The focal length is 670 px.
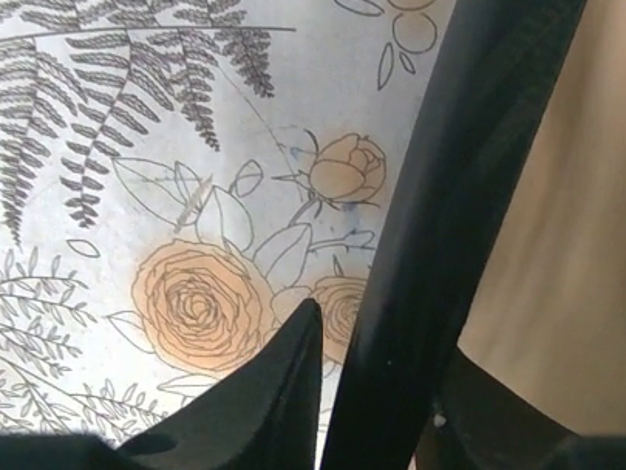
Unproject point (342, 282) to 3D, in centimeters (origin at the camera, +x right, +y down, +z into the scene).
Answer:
(0.8, 1.2, 16.7)

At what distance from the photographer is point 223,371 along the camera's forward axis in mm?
187

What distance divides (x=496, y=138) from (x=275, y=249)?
9.5cm

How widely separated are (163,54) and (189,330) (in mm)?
73

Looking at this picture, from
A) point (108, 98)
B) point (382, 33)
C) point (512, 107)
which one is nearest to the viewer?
point (512, 107)

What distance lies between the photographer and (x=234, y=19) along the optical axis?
0.151 meters

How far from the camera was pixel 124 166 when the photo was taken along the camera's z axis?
172 mm

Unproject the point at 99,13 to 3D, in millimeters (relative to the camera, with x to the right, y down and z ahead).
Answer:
(-49, -52, 160)

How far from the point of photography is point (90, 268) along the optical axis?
186 millimetres

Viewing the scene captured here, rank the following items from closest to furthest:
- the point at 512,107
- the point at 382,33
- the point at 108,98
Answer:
the point at 512,107, the point at 382,33, the point at 108,98

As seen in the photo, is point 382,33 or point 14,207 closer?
point 382,33

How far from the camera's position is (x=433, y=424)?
0.299 ft

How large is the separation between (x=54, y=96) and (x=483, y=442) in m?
0.140

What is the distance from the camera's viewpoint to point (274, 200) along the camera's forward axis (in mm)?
164

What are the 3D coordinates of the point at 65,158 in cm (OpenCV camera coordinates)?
(-6.3, -2.0, 17.6)

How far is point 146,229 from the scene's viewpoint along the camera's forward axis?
0.581 feet

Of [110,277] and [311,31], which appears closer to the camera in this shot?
[311,31]

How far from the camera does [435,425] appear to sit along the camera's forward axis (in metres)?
0.091

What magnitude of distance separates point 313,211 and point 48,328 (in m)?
0.090

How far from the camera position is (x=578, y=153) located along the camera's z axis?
0.398 ft

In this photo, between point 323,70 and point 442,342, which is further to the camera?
point 323,70

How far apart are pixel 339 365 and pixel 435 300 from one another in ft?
0.300

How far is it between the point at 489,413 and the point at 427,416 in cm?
1.3
